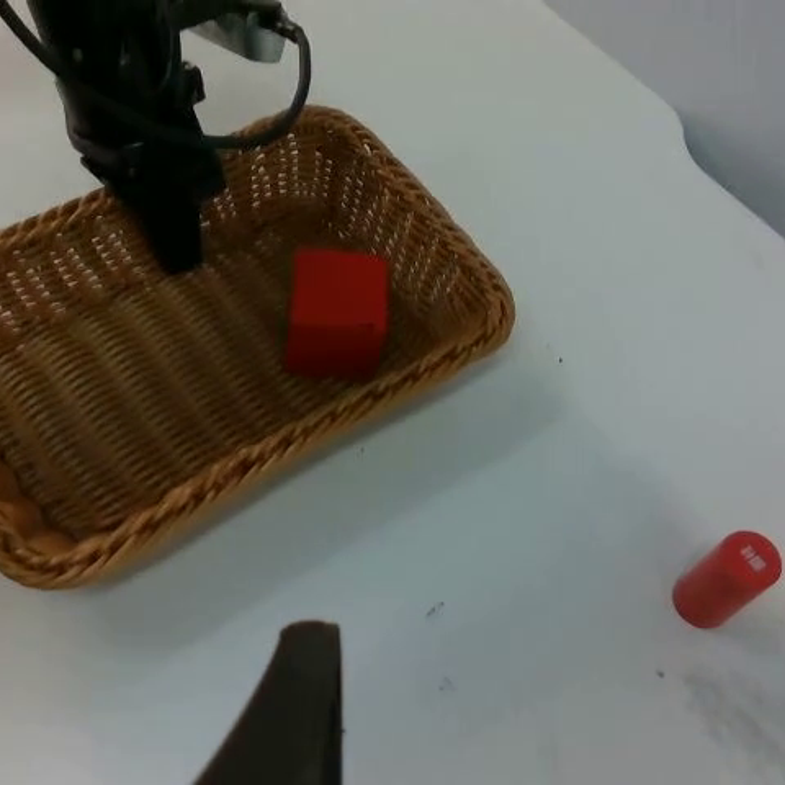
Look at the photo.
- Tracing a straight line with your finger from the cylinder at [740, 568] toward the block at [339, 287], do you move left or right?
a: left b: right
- a
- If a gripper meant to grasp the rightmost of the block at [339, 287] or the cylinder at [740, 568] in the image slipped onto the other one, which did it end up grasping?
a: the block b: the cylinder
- a
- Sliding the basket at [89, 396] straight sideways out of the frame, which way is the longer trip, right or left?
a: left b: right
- b
